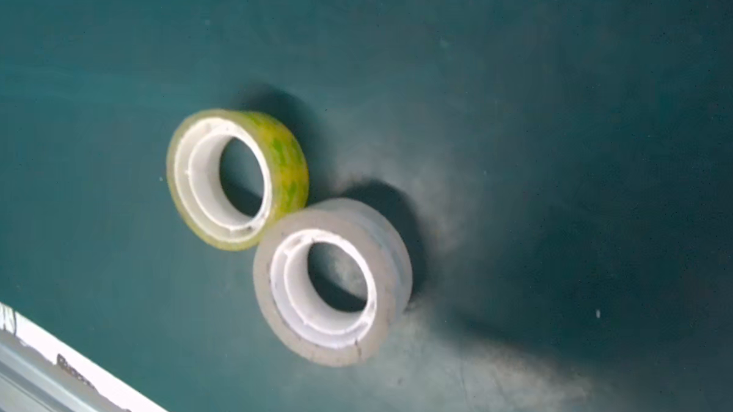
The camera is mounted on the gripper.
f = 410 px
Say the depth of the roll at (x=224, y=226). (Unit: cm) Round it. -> 13 cm.
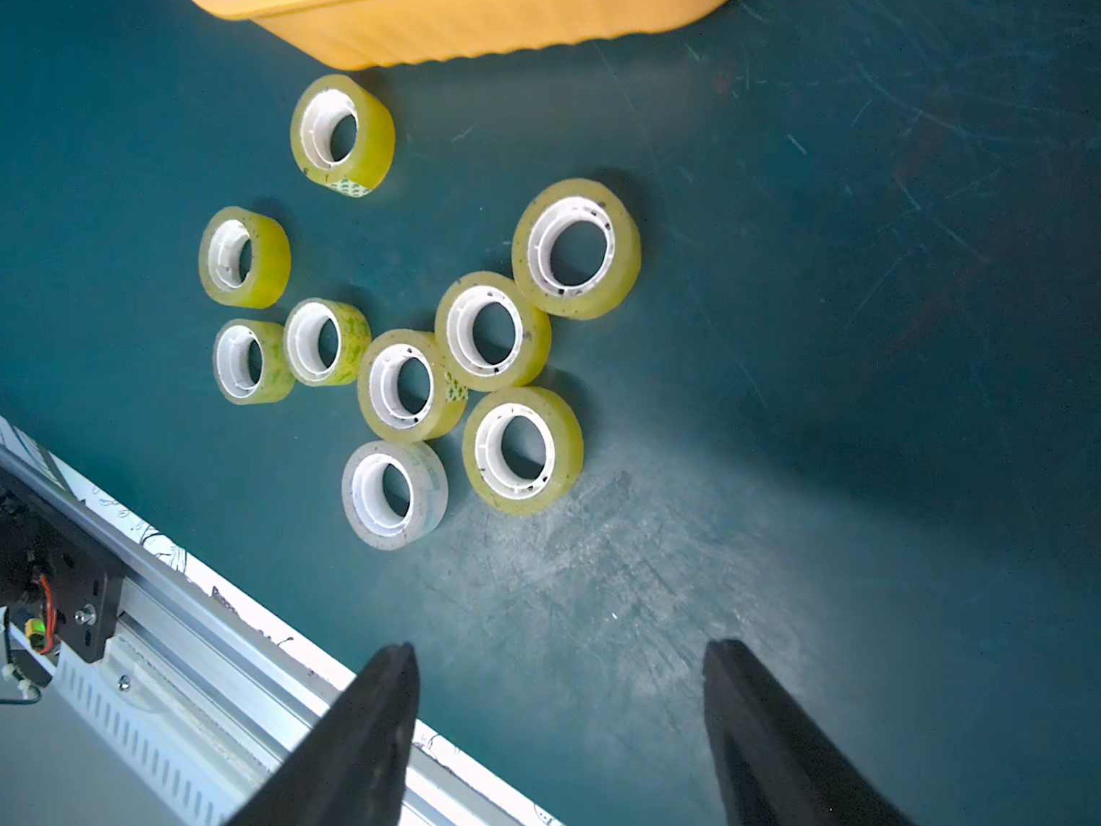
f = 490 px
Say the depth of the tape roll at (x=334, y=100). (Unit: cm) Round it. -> 23 cm.
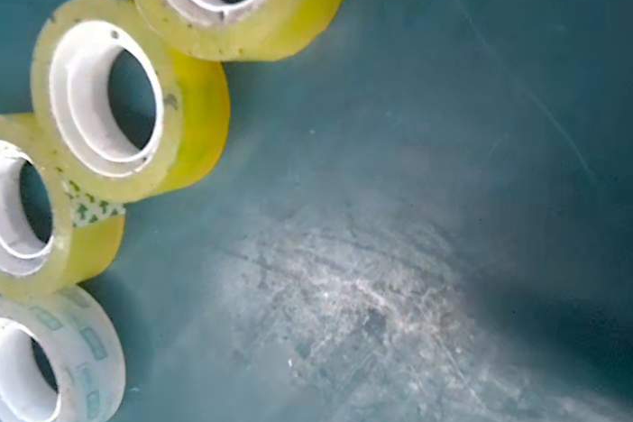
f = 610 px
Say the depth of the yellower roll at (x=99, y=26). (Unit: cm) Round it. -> 15 cm.
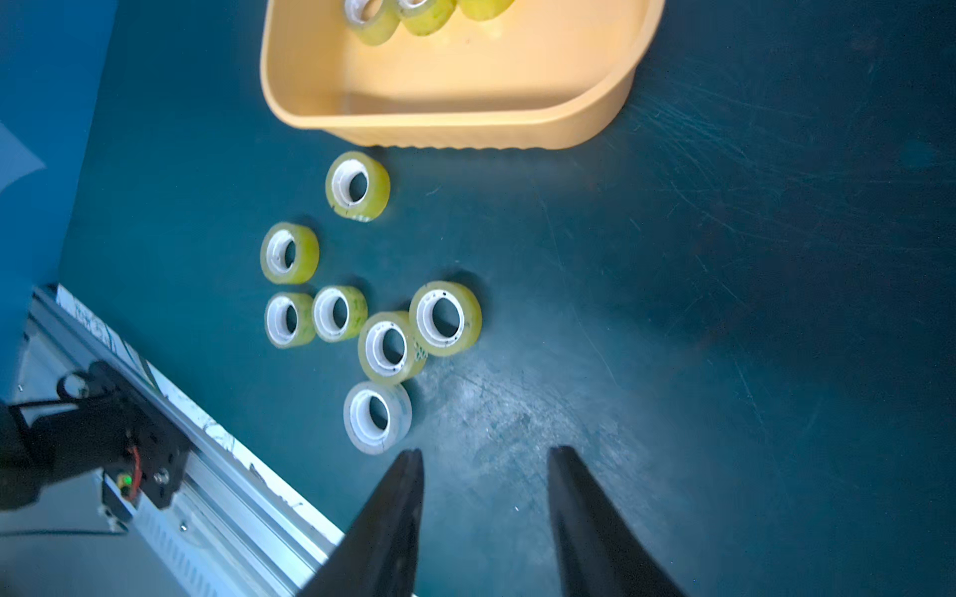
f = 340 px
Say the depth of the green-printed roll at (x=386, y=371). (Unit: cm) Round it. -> 24 cm.
